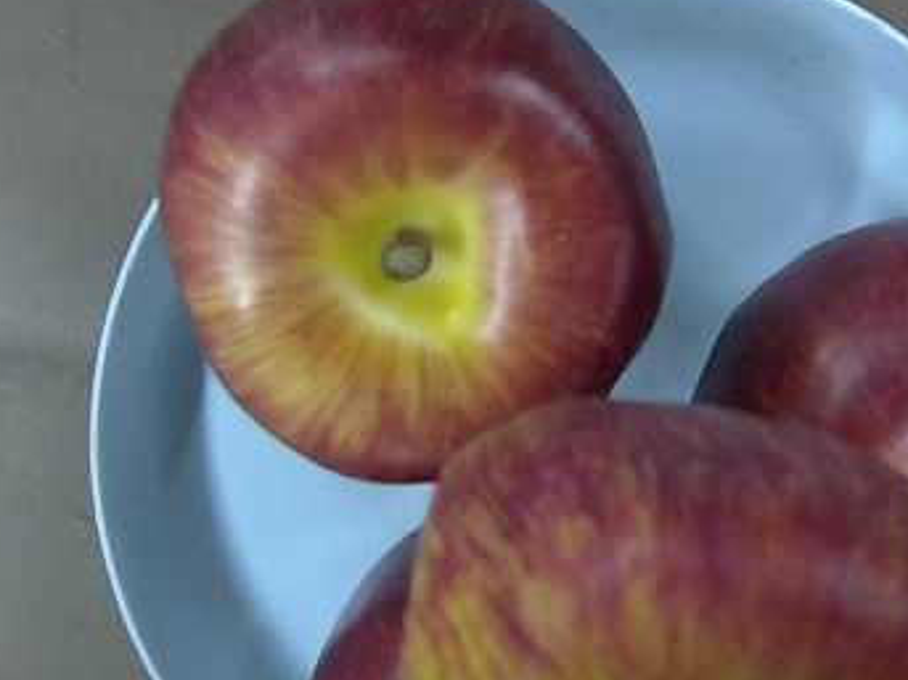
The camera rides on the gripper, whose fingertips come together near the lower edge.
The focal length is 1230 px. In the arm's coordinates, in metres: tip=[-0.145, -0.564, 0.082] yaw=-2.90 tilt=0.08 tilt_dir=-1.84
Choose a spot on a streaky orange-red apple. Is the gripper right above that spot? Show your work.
Streaky orange-red apple: at (702, 631)
Where the gripper would land: (647, 501)
Error right in the picture ≈ -0.003 m
Error up in the picture ≈ 0.024 m (measured parallel to the ground, though from here the point appears below the landing spot)
Picture right, in the arm's axes = (cos(yaw), sin(yaw)) = (cos(-2.90), sin(-2.90)) = (-0.971, -0.239)
Picture up, in the arm's axes = (-sin(yaw), cos(yaw)) = (0.239, -0.971)
Move = error right × picture right + error up × picture up = -0.003 × (-0.971, -0.239) + 0.024 × (0.239, -0.971) = (0.009, -0.023) m
Goal = tip + move = (-0.145, -0.564) + (0.009, -0.023) = (-0.136, -0.587) m
Distance to move = √(0.009² + (-0.023)²) = 0.025 m
Lined up (within 0.02 m)? 0.025 ≥ 0.02, so no
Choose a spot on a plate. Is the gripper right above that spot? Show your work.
Plate: at (800, 125)
Where the gripper would land: (647, 501)
Error right in the picture ≈ 0.030 m
Error up in the picture ≈ 0.073 m
Picture right, in the arm's axes = (cos(yaw), sin(yaw)) = (cos(-2.90), sin(-2.90)) = (-0.971, -0.239)
Picture up, in the arm's axes = (-sin(yaw), cos(yaw)) = (0.239, -0.971)
Move = error right × picture right + error up × picture up = 0.030 × (-0.971, -0.239) + 0.073 × (0.239, -0.971) = (-0.012, -0.078) m
Goal = tip + move = (-0.145, -0.564) + (-0.012, -0.078) = (-0.157, -0.642) m
Distance to move = √((-0.012)² + (-0.078)²) = 0.079 m
Lined up (within 0.02 m)? 0.079 ≥ 0.02, so no
